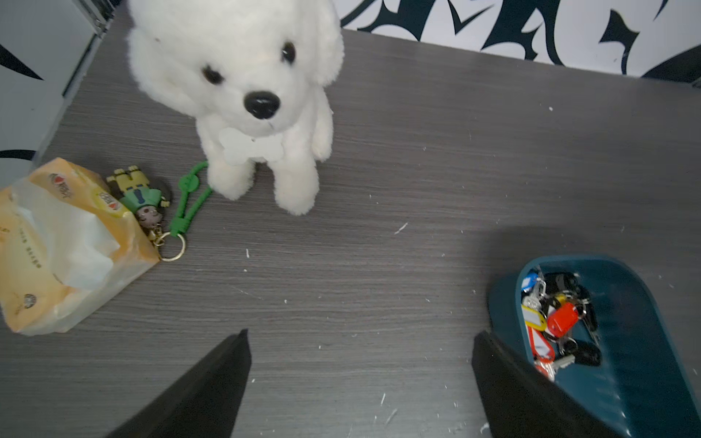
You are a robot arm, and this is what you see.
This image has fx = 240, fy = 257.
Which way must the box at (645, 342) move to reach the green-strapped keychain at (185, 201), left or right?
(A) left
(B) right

(A) left

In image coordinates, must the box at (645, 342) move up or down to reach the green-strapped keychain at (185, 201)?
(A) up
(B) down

(A) up

